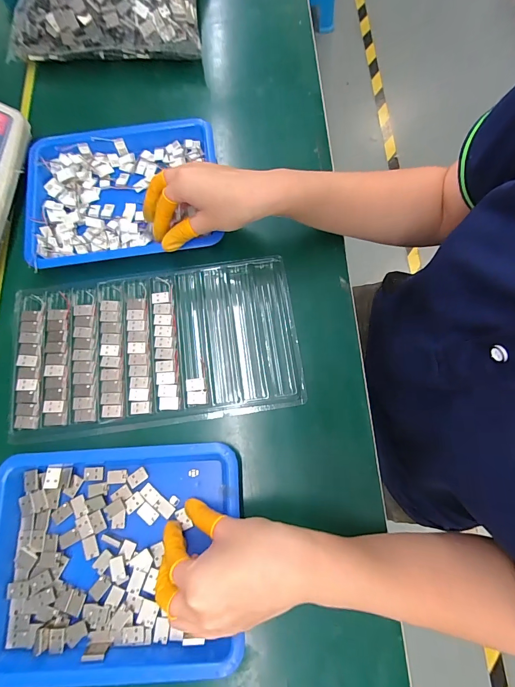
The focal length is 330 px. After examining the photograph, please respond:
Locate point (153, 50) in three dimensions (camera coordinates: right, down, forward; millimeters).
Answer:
(-134, -380, 433)

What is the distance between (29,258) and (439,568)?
468mm

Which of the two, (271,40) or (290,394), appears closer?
(290,394)

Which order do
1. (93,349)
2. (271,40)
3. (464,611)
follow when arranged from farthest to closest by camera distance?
(271,40) > (93,349) > (464,611)

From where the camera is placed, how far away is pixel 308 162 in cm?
41.4

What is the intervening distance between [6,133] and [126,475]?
0.405m

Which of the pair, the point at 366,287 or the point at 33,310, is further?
the point at 366,287

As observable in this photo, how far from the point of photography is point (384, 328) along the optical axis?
405 mm

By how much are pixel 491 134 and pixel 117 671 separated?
1.703ft

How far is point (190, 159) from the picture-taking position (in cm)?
40.8

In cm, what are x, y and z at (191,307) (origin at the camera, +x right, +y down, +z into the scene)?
(-7.1, -3.8, 35.8)

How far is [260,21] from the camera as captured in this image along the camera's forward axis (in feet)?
1.562

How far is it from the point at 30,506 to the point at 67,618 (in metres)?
0.097

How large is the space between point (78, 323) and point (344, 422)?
0.962 ft

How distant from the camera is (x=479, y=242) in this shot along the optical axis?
22.5 centimetres

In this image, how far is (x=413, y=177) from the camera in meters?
0.345

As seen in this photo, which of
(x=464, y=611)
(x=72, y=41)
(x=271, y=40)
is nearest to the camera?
(x=464, y=611)

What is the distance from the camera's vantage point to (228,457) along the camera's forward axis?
29.9 centimetres

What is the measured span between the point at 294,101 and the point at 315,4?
1541 mm

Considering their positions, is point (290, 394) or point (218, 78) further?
point (218, 78)

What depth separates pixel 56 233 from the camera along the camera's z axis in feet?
1.248

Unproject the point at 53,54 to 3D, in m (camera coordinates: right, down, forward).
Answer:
(-0.266, -0.377, 0.436)

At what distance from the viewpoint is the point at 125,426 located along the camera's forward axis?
0.330 metres
